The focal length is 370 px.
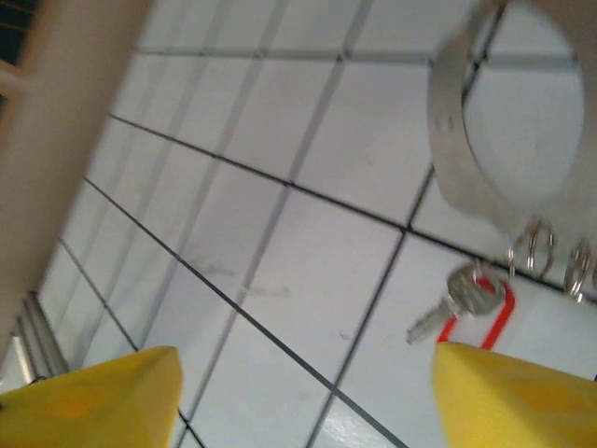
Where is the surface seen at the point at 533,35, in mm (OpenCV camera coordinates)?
(120, -98, 186)

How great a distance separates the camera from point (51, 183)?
557 mm

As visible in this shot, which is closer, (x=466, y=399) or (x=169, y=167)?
(x=466, y=399)

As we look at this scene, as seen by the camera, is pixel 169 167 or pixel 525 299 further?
pixel 169 167

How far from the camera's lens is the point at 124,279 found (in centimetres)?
39.9

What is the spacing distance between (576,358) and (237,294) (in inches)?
8.15

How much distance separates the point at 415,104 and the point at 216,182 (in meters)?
0.18

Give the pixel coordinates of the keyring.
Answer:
[474,291]

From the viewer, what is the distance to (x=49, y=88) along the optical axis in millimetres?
523

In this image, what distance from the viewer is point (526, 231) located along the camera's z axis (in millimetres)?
168

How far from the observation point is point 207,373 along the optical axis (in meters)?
0.28

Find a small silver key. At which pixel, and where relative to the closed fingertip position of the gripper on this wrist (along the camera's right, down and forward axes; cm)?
(454, 301), offset (7.5, 0.2, 8.8)

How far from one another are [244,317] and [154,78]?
1.177ft

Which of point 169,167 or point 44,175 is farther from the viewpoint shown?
point 44,175

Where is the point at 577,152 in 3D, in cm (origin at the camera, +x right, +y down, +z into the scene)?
(12.4, -3.3, 16.2)

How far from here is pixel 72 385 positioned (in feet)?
0.23

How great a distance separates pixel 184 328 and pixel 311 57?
0.805ft

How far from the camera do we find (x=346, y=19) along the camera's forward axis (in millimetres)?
274

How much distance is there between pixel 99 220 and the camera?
47.8 cm
